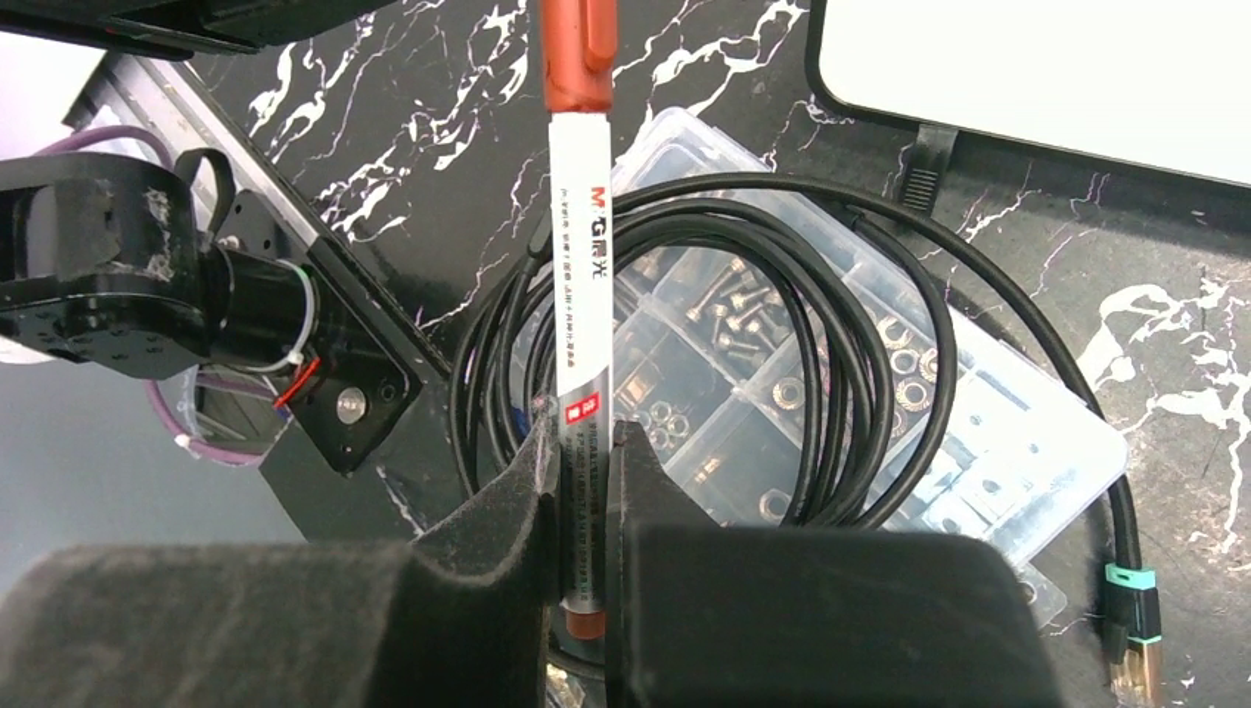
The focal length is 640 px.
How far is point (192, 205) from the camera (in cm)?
28.8
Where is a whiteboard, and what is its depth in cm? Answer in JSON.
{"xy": [1110, 80], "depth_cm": 19.4}
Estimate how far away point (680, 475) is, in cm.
23.4
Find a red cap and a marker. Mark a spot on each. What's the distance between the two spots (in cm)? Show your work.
Red cap: pixel (584, 74), depth ~ 9.8 cm
Marker: pixel (576, 191), depth ~ 10.3 cm
Offset in the image plane ~ 1.7 cm
Depth offset = 10.3 - 9.8 = 0.5 cm
Total distance = sqrt(offset in the image plane**2 + depth offset**2) = sqrt(1.7**2 + 0.5**2) = 1.8 cm
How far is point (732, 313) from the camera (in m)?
0.24
